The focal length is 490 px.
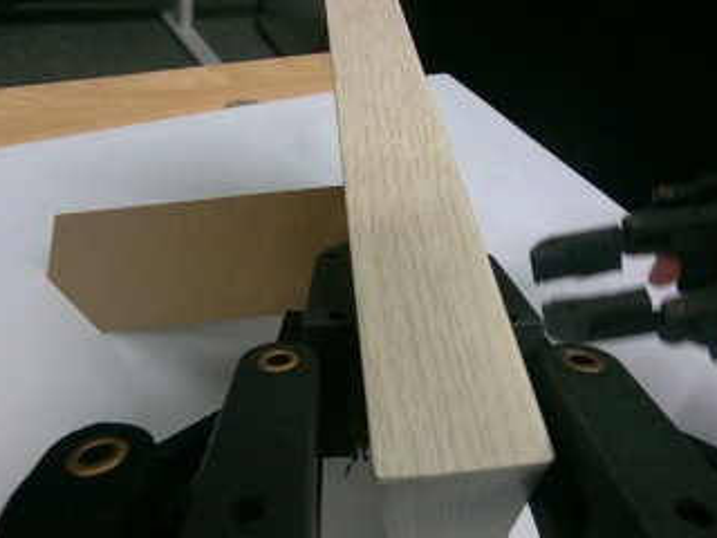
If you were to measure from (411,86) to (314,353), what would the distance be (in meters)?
0.08

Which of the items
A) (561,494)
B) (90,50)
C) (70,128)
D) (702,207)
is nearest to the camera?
(561,494)

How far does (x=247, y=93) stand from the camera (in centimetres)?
46.6

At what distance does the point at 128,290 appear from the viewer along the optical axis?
0.23 m

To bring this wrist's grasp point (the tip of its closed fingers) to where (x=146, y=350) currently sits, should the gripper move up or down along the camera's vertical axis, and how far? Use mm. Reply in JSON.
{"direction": "down", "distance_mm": 34}

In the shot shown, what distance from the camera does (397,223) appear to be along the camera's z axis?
87 mm

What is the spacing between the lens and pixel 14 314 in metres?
0.24

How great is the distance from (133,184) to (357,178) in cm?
27.4

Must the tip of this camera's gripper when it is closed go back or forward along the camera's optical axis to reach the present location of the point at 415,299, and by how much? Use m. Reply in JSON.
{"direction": "back", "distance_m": 0.038}

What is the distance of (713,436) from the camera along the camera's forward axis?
1.037 feet

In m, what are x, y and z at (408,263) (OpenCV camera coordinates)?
(0.008, -0.001, 0.080)

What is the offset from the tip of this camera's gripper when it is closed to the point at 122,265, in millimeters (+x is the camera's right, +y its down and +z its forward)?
(-119, -9, 110)

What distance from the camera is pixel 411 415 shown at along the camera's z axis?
6.3 cm

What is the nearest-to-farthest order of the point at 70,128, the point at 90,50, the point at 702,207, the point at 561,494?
the point at 561,494
the point at 702,207
the point at 70,128
the point at 90,50

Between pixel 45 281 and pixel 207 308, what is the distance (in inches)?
3.89

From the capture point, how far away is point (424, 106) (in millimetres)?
114

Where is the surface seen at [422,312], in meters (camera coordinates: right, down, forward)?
(0.010, 0.007, 0.074)

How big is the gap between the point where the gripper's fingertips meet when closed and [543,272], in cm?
15.0

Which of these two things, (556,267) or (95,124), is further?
(95,124)

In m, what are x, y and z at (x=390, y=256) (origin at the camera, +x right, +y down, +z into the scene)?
(0.005, -0.002, 0.081)

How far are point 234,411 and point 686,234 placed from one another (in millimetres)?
215

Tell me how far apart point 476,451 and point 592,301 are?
160 millimetres

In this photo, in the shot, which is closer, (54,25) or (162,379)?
(162,379)

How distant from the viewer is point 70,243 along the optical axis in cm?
22.2

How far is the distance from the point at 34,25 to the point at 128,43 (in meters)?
0.27

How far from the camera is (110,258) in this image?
22.3 cm

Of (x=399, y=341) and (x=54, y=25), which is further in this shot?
(x=54, y=25)
